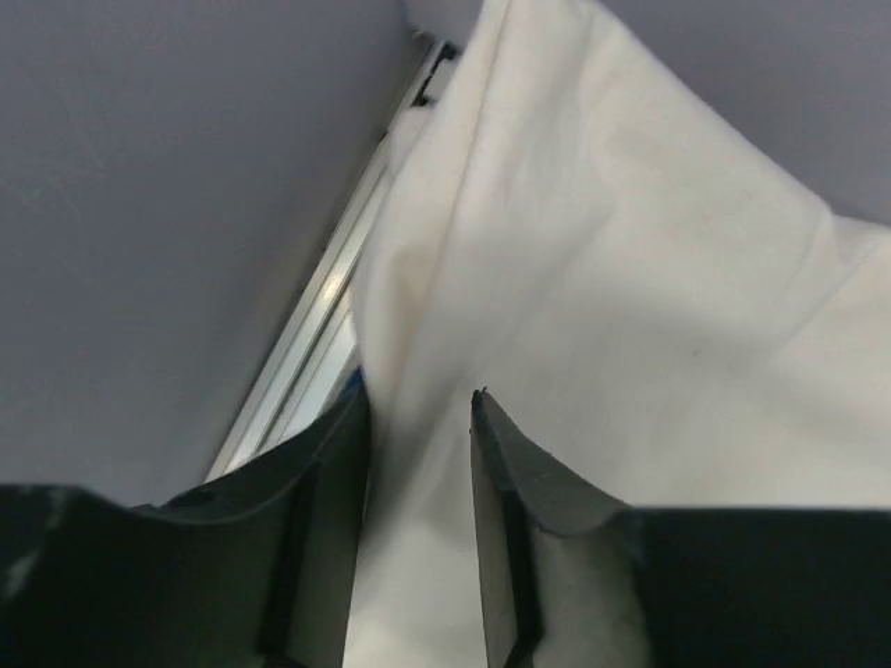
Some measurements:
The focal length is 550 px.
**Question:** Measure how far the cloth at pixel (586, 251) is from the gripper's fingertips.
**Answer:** My estimate: 0.125 m.

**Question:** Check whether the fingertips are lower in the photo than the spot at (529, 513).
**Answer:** No.

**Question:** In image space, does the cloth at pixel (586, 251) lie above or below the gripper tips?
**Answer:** In the picture, the cloth at pixel (586, 251) is above the gripper tips.

